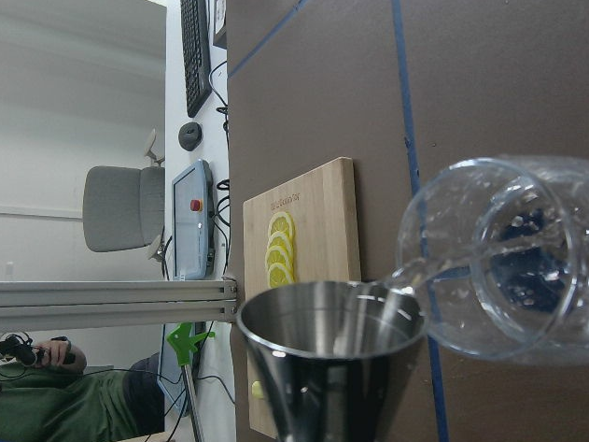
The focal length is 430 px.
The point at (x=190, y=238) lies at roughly 1070 mm from the camera.
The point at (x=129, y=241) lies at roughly 1989 mm from the camera.
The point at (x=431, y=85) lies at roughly 399 mm from the camera.
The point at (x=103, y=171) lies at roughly 2054 mm from the camera.
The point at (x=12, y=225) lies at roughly 2197 mm from the camera.
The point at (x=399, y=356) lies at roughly 194 mm from the camera.
